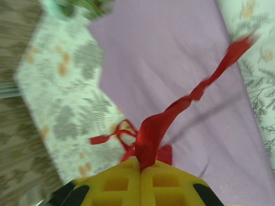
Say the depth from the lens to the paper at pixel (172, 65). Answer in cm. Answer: 26.9 centimeters
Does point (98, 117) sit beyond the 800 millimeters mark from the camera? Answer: No
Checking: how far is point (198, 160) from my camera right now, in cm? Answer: 27.8 centimeters
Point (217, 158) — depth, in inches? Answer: 10.2 inches
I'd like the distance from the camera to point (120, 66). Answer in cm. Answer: 34.7 centimeters
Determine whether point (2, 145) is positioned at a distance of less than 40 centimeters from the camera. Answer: No
